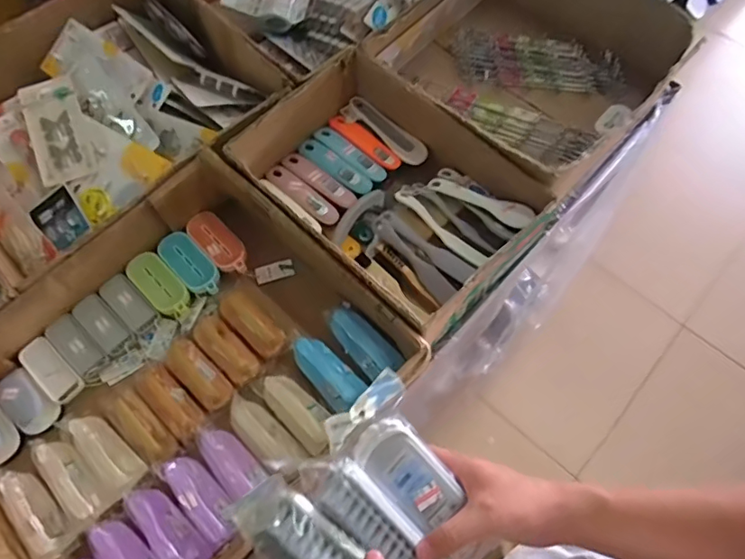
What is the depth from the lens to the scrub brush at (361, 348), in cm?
78.4
